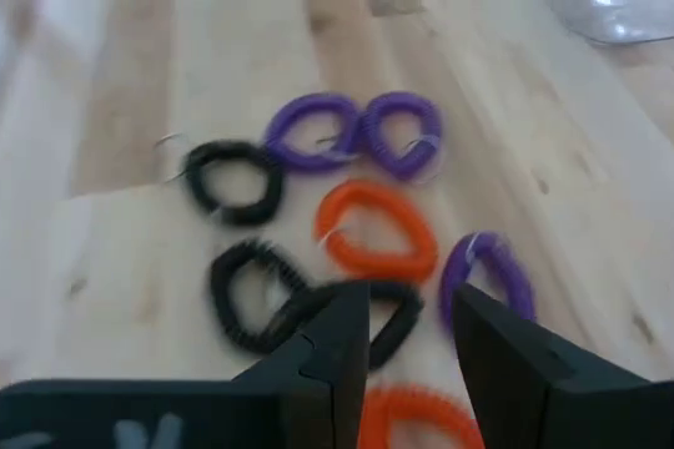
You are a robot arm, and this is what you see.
### which object is closer to the fingertips, the purple spring keychain at (313, 104) or the orange keychain at (377, 266)? just the name please.
orange keychain

### As seen in the frame, should the orange keychain at (377, 266) be carried up or down to reach the black keychain at (214, 151)?
up

### The orange keychain at (377, 266) is fixed in place; which horizontal direction should the black keychain at (214, 151) be shifted to reach it?
right

### Would the fingertips undershoot the black keychain at (214, 151) if the gripper advanced 4.1 cm?
yes

